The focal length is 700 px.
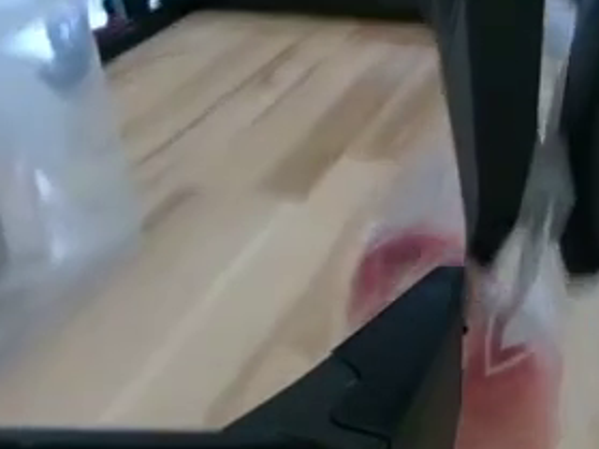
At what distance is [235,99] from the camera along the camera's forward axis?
0.548 metres

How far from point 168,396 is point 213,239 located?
0.355 ft

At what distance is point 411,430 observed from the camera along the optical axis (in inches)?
2.61

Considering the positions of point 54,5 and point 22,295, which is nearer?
point 54,5

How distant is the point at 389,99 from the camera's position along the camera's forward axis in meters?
0.510

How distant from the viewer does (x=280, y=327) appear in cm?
33.9

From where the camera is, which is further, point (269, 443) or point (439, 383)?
point (439, 383)

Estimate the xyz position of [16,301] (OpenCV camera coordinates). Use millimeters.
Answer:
(-130, 36, 368)

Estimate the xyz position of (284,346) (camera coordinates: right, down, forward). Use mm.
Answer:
(-5, 55, 328)

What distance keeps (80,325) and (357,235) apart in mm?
142

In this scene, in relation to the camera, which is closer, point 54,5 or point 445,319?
point 445,319

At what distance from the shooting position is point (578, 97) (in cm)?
9.0

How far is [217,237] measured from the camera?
406mm

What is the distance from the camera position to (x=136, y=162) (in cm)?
49.1

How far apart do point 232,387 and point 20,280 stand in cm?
12.3

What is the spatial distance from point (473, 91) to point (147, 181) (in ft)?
1.300

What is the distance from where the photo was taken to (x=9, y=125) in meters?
0.326

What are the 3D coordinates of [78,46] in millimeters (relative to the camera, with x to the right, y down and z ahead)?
(-98, -82, 339)

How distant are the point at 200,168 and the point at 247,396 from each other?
0.198 m

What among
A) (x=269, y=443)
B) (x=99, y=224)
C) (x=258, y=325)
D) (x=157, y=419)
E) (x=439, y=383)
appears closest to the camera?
(x=269, y=443)

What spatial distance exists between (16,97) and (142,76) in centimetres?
29.9

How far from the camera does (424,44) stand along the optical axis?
584 mm

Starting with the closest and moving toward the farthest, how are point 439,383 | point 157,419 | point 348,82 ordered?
1. point 439,383
2. point 157,419
3. point 348,82
